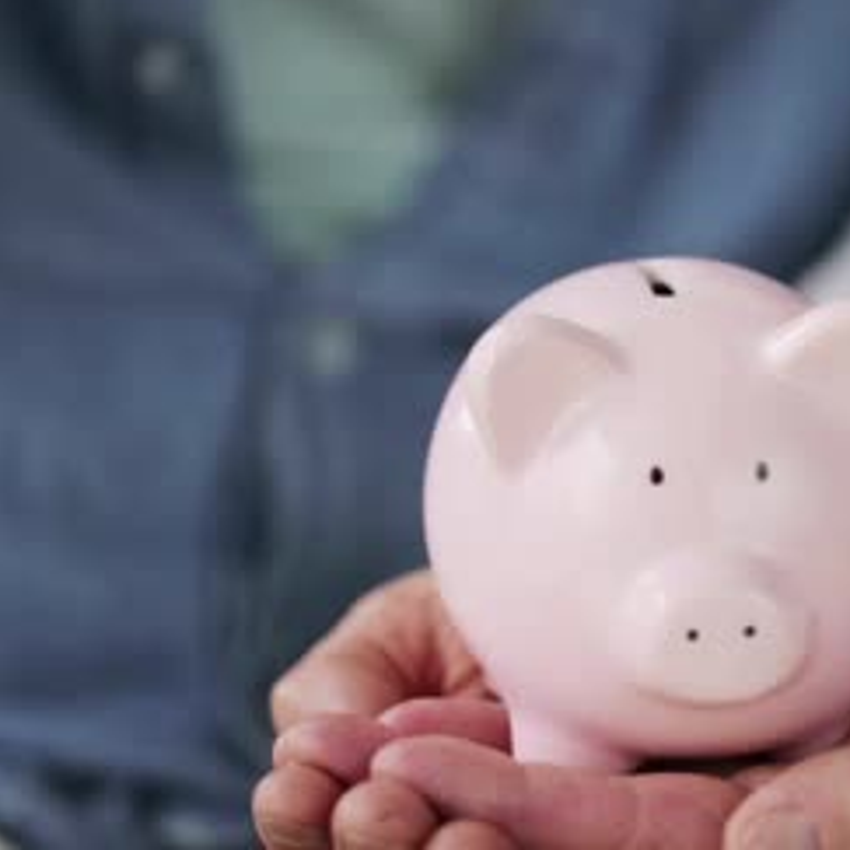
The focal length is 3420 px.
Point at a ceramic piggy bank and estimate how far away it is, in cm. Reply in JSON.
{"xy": [676, 512], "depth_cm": 72.0}
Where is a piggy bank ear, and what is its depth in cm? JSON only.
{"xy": [533, 383], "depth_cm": 72.5}
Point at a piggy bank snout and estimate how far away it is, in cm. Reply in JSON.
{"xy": [711, 634], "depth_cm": 71.6}
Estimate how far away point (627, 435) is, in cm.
72.4
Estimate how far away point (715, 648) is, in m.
0.72
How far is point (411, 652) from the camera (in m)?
0.85
